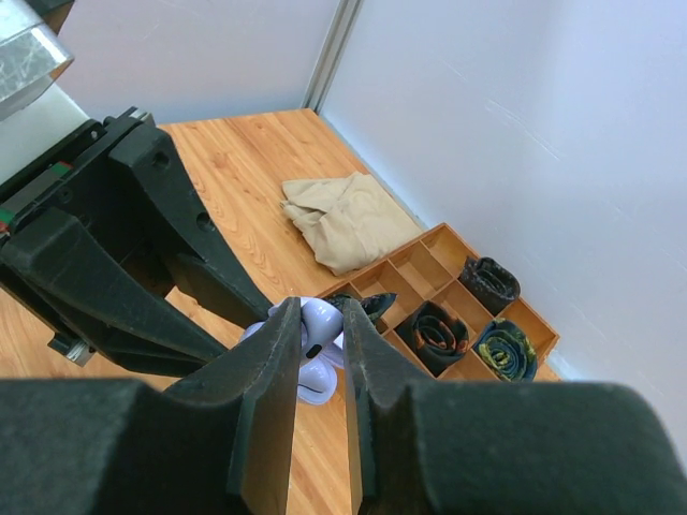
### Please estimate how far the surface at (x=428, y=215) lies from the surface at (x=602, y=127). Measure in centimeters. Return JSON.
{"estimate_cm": 31.8}

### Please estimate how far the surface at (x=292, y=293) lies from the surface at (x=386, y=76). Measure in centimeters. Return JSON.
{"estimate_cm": 45.5}

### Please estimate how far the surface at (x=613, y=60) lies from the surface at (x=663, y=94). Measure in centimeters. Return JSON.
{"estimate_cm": 7.3}

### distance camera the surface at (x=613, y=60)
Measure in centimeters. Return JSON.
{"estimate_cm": 52.0}

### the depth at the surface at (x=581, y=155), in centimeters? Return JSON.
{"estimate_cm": 57.8}

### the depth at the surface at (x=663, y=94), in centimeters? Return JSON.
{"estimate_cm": 49.5}

